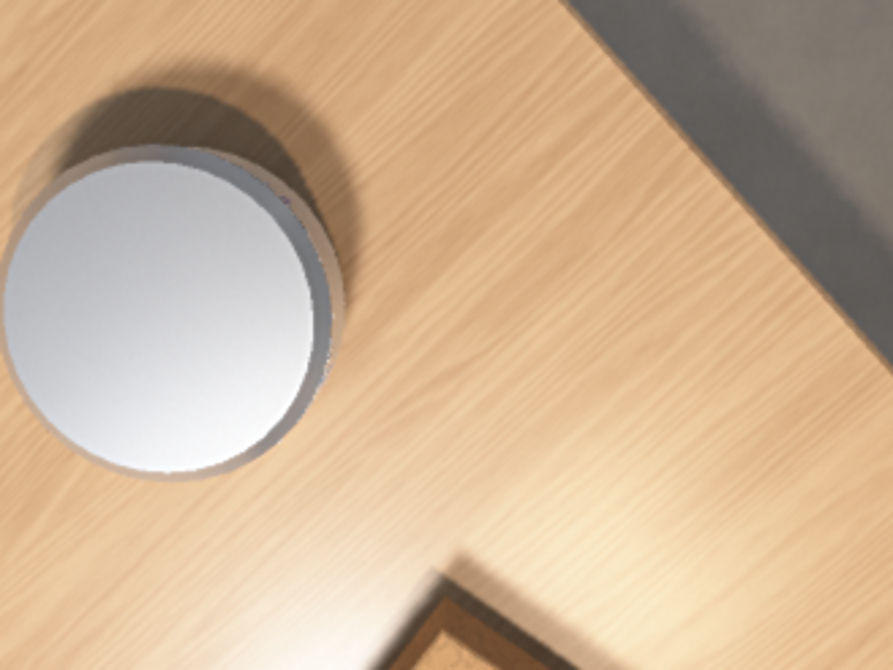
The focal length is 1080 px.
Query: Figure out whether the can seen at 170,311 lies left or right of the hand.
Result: left
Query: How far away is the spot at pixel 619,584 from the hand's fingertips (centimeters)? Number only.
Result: 22.6
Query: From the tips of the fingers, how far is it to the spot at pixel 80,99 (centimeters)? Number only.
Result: 23.9
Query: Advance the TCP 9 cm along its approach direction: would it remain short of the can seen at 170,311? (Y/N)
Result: Y
